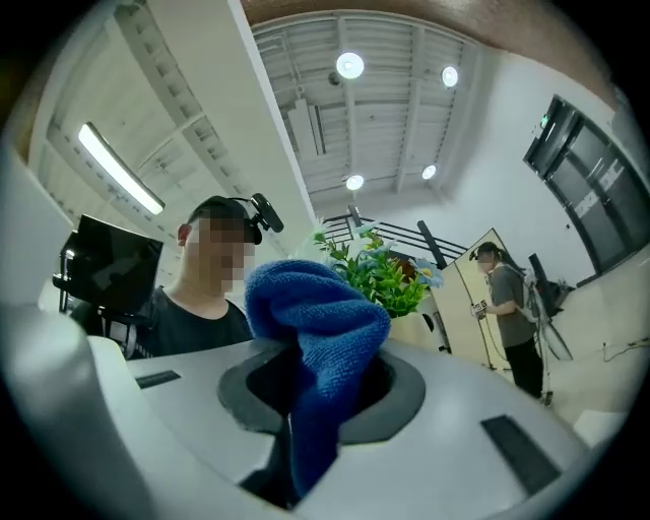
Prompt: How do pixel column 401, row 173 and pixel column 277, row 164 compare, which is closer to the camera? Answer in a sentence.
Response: Pixel column 277, row 164 is closer to the camera.

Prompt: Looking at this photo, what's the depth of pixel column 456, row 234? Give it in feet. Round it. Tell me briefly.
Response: 15 feet, roughly.

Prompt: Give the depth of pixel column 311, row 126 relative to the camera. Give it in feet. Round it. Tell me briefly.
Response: Estimated at 11 feet.

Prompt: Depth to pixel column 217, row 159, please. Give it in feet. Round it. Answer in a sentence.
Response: It's roughly 4 feet from the lens.

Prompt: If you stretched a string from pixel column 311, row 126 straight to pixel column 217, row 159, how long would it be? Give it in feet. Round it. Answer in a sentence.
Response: I get 11 feet.

